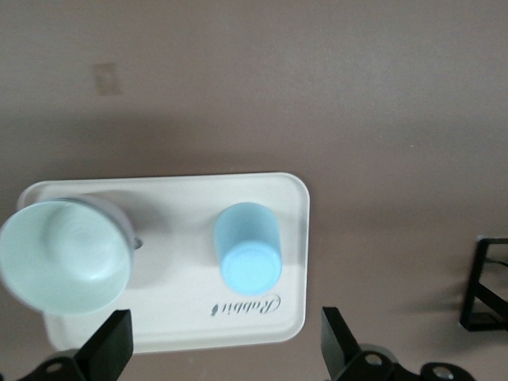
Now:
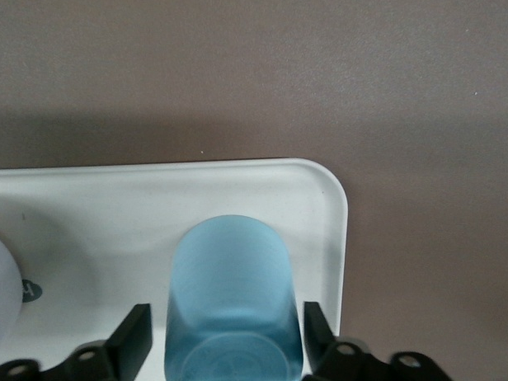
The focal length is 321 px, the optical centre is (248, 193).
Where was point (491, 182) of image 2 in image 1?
[393, 184]
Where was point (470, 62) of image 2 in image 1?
[375, 120]
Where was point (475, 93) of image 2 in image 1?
[380, 136]
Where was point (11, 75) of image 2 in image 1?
[137, 131]
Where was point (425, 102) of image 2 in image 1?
[352, 141]
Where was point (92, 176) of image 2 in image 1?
[174, 181]
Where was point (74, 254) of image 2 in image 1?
[162, 223]
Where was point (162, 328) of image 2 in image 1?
[207, 266]
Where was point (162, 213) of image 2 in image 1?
[209, 201]
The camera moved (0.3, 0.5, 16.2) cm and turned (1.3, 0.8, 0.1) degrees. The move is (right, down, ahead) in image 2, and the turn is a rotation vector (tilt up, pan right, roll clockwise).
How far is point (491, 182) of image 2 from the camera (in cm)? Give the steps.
Match in image 1: (393, 184)
Lens distortion: small
With the camera's turn undone = (393, 184) rotated by (-1.3, -0.8, -0.1) degrees = (388, 191)
Parallax in x = 388 - 491 = -103 px
Pixels from centre = 388 - 248 = 140 px
Depth = (focal length × move right - pixels from centre × move ahead) / parallax = (321 × 0.3 - 140 × 16.2) / (-103) = (96.3 - 2268) / (-103) = -2171.7 / (-103) = 21.1 cm
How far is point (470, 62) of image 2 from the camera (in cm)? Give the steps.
Match in image 1: (375, 120)
Lens distortion: small
With the camera's turn undone = (375, 120) rotated by (-1.3, -0.8, -0.1) degrees = (369, 128)
Parallax in x = 369 - 470 = -101 px
Pixels from centre = 369 - 248 = 121 px
Depth = (focal length × move right - pixels from centre × move ahead) / parallax = (321 × 0.3 - 121 × 16.2) / (-101) = (96.3 - 1960.2) / (-101) = -1863.9 / (-101) = 18.5 cm
